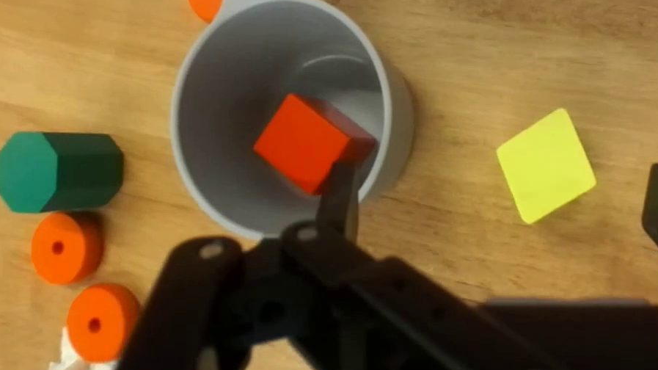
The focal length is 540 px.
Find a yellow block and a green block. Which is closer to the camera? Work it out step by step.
Yellow block: at (546, 167), depth ≈ 18.7 cm
Green block: at (60, 172), depth ≈ 24.0 cm
Compare the depths: 18.7 < 24.0
Closer to the camera: yellow block
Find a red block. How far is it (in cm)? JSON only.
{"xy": [301, 144], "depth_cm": 21.0}
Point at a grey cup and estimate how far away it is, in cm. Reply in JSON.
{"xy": [400, 127], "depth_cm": 19.4}
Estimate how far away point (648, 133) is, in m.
0.21
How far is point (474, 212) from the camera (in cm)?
22.5
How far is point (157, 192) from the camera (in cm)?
26.9
